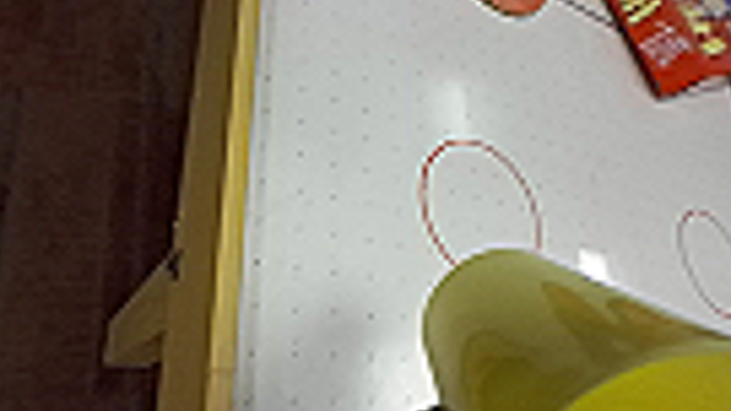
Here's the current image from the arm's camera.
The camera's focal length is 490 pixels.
Please tell me whether the surface at (657, 343) or the surface at (619, 148) is farther from the camera.
=> That's the surface at (619, 148).
Depth check: which is nearer the camera, the surface at (181, 40) or the yellow bowl at (587, 354)?
=> The yellow bowl at (587, 354) is nearer the lens.
If I drew a straight line from the surface at (8, 62) to the yellow bowl at (587, 354), how long would it be, in centimeters?
=> ~120.5 cm
